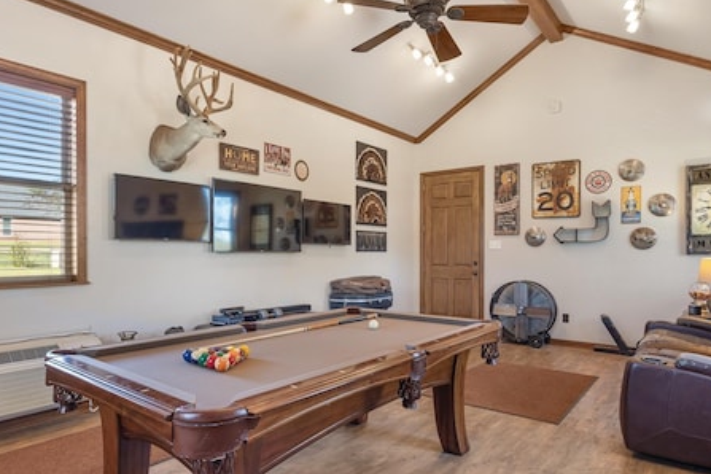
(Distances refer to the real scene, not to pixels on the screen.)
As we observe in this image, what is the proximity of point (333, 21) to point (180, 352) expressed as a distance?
3662 mm

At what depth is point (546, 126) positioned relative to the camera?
21.0 ft

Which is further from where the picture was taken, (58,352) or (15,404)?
(15,404)

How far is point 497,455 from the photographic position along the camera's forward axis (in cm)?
279

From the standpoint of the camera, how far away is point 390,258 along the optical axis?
22.6ft

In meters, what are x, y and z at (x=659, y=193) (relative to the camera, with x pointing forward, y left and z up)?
(5.68, -3.48, 0.49)

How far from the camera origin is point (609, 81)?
19.7 feet

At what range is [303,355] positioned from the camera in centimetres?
199

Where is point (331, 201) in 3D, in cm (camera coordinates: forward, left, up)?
(579, 32, 43)

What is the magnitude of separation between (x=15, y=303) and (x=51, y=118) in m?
1.34

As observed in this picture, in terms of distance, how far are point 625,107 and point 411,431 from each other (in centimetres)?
489

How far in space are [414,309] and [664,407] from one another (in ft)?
15.9

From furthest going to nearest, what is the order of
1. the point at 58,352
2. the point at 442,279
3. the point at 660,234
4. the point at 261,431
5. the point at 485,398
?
the point at 442,279 → the point at 660,234 → the point at 485,398 → the point at 58,352 → the point at 261,431

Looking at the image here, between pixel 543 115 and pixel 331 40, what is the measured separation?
3.18 metres

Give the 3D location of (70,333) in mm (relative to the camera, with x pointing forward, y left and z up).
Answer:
(3243, 2084, -703)

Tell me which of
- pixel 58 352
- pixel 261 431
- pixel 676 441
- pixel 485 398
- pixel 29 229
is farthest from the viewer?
pixel 485 398

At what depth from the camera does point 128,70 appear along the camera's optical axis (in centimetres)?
371

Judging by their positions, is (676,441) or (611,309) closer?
(676,441)

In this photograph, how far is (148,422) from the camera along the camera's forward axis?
4.27 ft

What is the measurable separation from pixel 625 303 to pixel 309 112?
4.42 m

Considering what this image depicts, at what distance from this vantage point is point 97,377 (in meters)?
1.50

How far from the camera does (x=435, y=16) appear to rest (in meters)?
3.41
